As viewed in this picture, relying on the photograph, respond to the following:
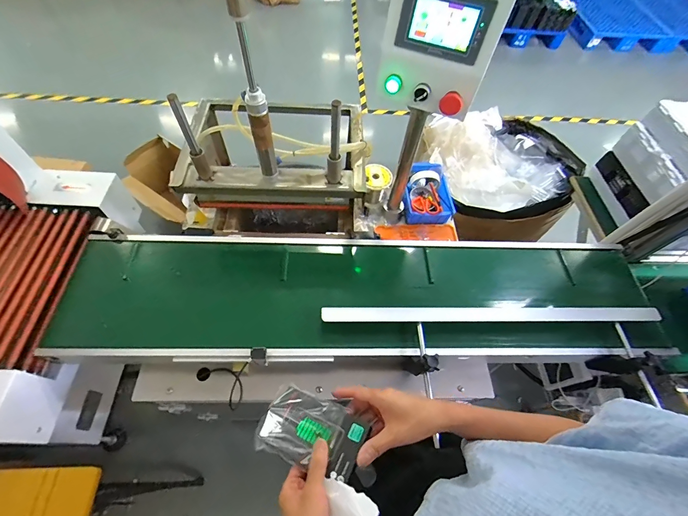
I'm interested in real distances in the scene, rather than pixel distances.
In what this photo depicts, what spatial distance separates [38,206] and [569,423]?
3.891ft

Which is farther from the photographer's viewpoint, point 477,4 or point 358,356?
point 358,356

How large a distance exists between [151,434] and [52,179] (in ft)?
3.067

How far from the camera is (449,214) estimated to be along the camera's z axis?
91.3 centimetres

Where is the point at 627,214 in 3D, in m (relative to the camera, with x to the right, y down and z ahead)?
(0.812, -0.125, 0.928)

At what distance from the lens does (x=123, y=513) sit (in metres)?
1.066

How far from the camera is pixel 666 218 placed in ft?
2.668

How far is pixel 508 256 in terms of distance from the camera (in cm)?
83.9

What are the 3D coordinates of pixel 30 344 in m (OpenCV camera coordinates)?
(-0.662, 0.183, 0.685)

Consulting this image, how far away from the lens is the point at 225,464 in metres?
1.226

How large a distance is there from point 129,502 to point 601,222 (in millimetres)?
1782

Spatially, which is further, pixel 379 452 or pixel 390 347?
pixel 390 347

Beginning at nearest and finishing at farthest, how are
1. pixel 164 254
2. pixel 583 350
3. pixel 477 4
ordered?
1. pixel 477 4
2. pixel 583 350
3. pixel 164 254

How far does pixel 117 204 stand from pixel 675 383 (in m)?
1.458

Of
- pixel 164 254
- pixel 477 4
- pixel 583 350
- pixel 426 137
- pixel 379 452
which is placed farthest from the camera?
pixel 426 137

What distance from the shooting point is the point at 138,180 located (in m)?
1.574

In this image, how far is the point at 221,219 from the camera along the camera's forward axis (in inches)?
36.54

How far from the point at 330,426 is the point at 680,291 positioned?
0.997m

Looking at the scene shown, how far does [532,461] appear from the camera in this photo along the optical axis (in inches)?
12.10

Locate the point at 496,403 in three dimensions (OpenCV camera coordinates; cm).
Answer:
(65.5, 62.8, 139.6)

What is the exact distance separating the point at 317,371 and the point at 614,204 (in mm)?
998

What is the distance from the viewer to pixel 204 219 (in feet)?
3.006

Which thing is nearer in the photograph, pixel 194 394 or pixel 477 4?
pixel 477 4
